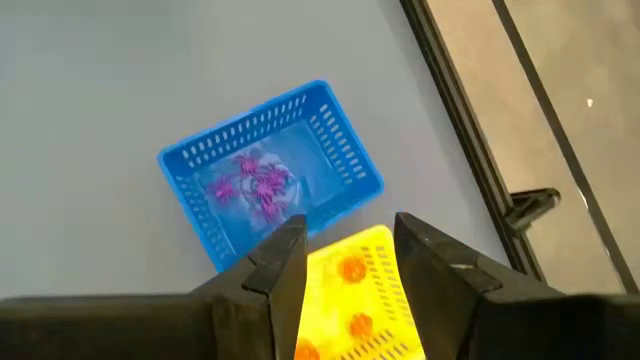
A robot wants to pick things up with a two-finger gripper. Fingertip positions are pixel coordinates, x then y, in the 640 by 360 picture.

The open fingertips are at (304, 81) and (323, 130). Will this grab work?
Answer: No

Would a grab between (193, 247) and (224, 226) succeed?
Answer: Yes

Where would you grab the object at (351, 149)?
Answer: [[247, 99], [275, 142]]

